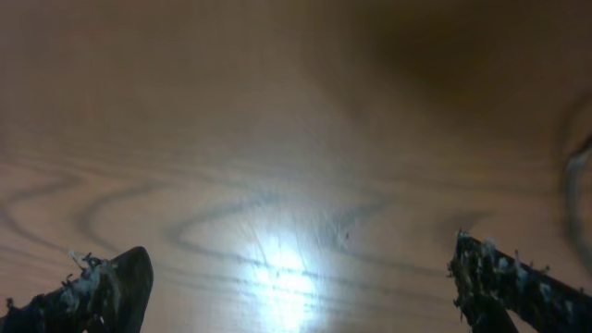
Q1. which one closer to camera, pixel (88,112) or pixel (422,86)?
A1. The nearer one is pixel (422,86).

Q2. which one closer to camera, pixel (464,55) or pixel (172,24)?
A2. The nearer one is pixel (464,55).

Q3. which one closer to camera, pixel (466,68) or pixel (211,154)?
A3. The nearer one is pixel (466,68).

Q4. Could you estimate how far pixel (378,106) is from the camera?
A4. Somewhere near 9.1 in.

